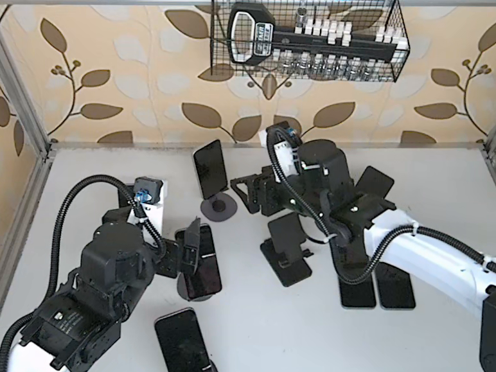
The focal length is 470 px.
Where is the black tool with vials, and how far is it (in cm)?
(317, 45), 85.6 cm
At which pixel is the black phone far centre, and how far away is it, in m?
(209, 151), 0.976 m
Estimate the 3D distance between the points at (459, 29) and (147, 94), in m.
0.714
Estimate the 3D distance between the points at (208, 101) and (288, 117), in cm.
21.8
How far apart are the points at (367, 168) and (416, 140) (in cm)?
31.8
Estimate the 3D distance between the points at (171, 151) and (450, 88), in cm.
69.9
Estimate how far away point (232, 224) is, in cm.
109.1
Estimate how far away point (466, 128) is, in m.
1.224
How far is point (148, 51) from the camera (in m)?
1.052
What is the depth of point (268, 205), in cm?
76.6
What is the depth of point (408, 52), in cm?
84.6
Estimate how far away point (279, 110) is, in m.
1.188
